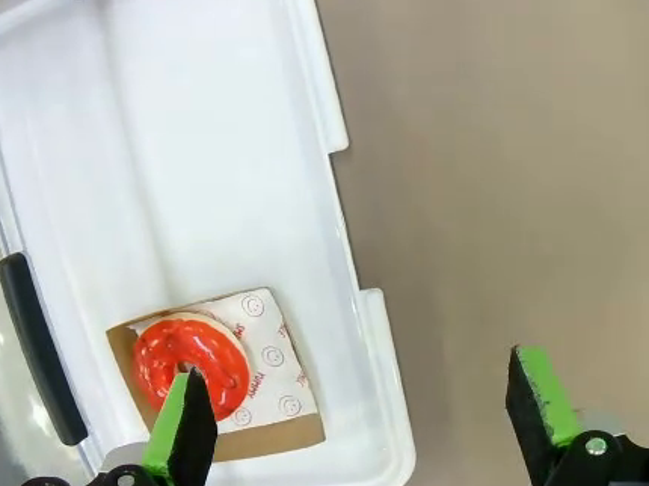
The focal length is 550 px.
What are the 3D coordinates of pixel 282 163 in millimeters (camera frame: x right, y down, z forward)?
(-29, -56, 383)

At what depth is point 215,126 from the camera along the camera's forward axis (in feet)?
1.253

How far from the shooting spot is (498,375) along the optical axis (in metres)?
0.407

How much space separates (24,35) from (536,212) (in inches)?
16.61

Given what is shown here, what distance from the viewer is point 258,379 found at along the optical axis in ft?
1.353

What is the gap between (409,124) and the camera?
372 mm

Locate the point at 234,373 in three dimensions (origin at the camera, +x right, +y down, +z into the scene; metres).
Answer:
(-0.066, 0.097, 0.394)

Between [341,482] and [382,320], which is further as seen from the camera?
[341,482]

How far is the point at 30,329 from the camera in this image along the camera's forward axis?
21.6cm

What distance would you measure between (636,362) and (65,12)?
0.536 m

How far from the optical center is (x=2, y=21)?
1.214 feet

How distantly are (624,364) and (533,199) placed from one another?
6.37 inches

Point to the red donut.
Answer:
[189, 359]

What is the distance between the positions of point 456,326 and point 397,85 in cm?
18.3

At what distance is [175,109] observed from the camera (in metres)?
0.382

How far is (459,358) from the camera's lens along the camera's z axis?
16.04 inches

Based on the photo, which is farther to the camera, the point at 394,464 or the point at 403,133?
the point at 394,464
